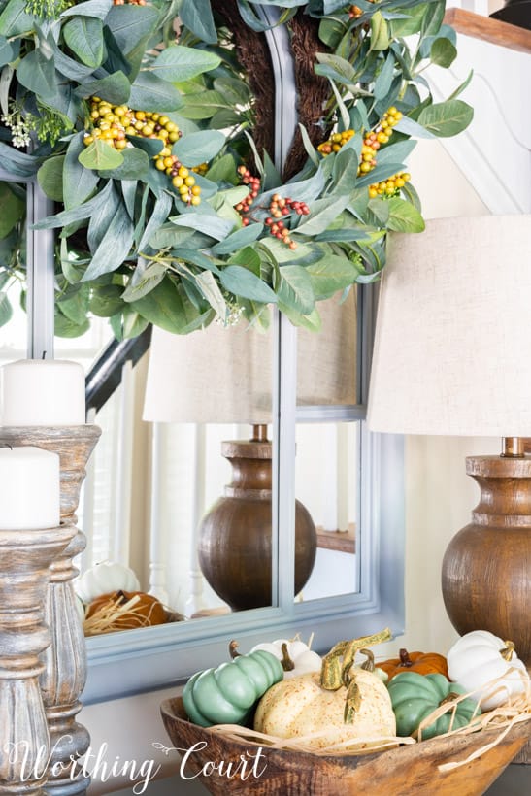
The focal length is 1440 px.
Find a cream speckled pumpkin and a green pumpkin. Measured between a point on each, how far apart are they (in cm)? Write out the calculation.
Cream speckled pumpkin: pixel (325, 711), depth ≈ 134.1 cm
Green pumpkin: pixel (230, 688), depth ≈ 137.3 cm
Gap across the image ≈ 9.1 cm
Depth gap = 137.3 − 134.1 = 3.2 cm
Straight-line distance = √(gap across the image² + depth gap²) = √(9.1² + 3.2²) = 9.6 cm
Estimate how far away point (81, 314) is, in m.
1.563
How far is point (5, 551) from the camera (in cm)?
116.5
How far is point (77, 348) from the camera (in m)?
1.569
